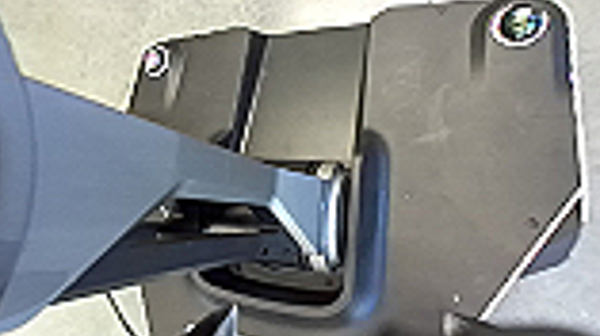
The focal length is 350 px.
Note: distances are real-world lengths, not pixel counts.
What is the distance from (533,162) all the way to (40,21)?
146.0 centimetres

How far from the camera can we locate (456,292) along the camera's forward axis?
355 millimetres

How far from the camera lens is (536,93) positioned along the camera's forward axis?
0.38 metres

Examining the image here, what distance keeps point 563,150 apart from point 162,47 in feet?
1.94

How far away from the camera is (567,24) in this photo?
1.268ft

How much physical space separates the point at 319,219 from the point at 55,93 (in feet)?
0.82

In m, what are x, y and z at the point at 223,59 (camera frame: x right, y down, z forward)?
(-0.124, -0.177, 0.555)

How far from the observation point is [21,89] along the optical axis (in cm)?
10.4

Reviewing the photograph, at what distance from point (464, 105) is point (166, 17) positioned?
0.86 metres

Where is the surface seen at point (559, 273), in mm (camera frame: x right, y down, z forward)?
(407, 165, 550)

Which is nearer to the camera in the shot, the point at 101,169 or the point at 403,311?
the point at 101,169

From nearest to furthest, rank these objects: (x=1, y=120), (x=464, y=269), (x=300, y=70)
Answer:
(x=1, y=120) < (x=464, y=269) < (x=300, y=70)

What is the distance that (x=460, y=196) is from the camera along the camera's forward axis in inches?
14.94

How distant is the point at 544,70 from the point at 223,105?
1.360 feet

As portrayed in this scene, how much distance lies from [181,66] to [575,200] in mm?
567

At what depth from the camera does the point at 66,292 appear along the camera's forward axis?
0.445 feet

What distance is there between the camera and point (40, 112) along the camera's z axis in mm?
114

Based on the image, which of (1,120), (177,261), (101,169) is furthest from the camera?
(177,261)

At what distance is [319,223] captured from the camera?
1.092ft

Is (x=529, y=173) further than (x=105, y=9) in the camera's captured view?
No

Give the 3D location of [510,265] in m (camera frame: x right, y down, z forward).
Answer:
(0.208, 0.097, 0.347)

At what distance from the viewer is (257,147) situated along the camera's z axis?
20.51 inches

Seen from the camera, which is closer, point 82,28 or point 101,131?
point 101,131
